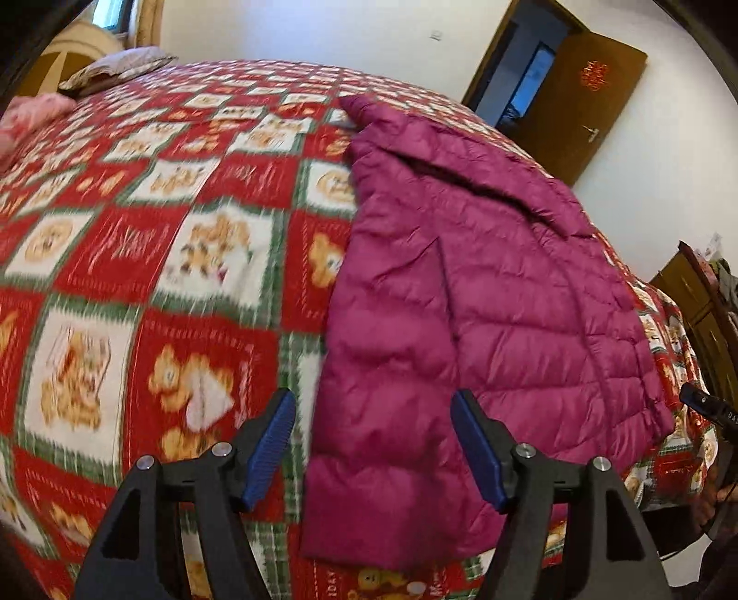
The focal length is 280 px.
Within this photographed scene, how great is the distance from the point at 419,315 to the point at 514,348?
0.225ft

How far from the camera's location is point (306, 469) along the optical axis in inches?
4.19

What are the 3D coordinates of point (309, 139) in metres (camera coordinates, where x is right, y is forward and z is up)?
(-0.074, 0.277, 0.207)

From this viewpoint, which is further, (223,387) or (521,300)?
(521,300)

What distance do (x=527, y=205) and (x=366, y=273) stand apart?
0.826ft

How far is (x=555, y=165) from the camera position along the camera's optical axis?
1839 millimetres

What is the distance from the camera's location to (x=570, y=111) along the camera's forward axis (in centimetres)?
150.3

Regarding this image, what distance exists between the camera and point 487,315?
6.76 inches

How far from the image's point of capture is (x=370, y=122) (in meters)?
0.269

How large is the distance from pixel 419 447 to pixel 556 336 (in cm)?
14.5

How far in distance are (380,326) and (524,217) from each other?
0.255 metres

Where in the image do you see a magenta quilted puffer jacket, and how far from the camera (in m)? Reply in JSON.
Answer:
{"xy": [484, 286], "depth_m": 0.183}

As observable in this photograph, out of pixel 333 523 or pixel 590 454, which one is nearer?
pixel 333 523

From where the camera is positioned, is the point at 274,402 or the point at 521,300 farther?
the point at 521,300

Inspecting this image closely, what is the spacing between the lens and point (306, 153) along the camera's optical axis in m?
0.253

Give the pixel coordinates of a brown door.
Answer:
[595,97]

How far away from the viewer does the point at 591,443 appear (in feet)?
0.486

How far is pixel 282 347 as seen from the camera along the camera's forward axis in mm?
139

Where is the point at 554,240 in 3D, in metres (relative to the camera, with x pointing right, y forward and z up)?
(0.221, 0.286, 0.094)
